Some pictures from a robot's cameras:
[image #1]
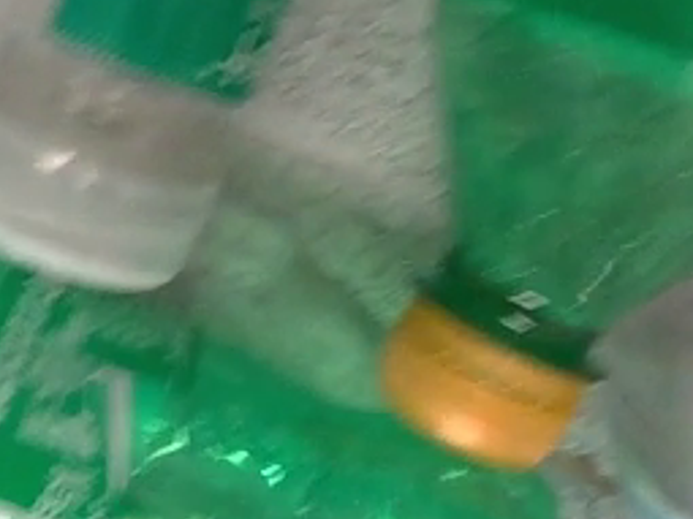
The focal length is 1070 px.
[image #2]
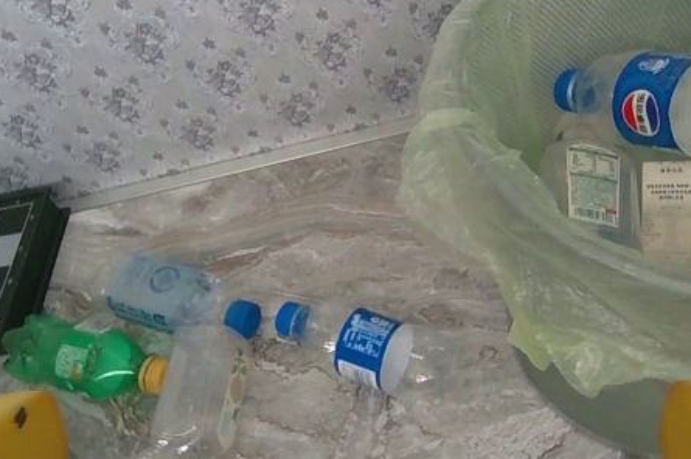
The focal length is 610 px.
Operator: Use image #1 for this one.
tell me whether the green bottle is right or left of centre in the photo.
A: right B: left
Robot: B
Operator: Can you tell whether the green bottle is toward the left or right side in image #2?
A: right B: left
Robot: B
